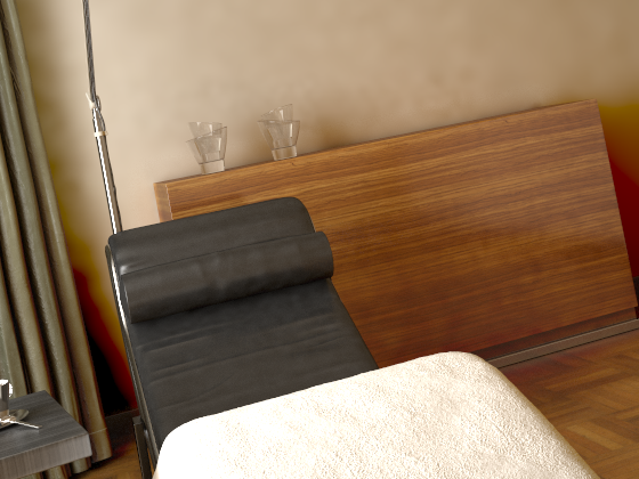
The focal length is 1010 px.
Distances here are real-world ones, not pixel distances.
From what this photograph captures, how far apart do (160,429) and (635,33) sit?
2.92m

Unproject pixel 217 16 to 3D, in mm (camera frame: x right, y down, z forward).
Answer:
(-400, -864, 3863)

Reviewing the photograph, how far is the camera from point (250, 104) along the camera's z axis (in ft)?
12.9

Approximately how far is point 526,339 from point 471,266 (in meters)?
0.36

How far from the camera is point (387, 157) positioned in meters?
3.61

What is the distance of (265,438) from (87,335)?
2203 mm

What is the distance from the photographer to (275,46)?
3927 millimetres

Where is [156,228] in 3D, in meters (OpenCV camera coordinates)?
(-0.46, -0.03, 2.91)

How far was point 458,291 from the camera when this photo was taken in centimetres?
371

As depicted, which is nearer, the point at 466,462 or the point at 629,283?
the point at 466,462

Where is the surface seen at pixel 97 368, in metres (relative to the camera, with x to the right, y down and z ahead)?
(-0.81, 0.46, 3.83)

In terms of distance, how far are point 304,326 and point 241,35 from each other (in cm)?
158

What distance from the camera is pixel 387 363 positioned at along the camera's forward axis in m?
3.65

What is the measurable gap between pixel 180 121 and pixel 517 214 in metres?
1.32

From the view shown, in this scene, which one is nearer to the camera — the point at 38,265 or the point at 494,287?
the point at 38,265

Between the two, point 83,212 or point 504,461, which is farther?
point 83,212

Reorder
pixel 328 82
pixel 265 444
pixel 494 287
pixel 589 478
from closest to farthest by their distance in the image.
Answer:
pixel 589 478 < pixel 265 444 < pixel 494 287 < pixel 328 82

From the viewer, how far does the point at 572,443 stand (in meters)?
2.87

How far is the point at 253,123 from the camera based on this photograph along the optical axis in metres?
3.92

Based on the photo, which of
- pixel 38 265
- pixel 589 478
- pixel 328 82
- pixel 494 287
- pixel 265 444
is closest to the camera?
pixel 589 478

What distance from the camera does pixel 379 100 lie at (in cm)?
405

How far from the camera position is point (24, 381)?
11.0ft

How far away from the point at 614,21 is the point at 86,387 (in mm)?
2646
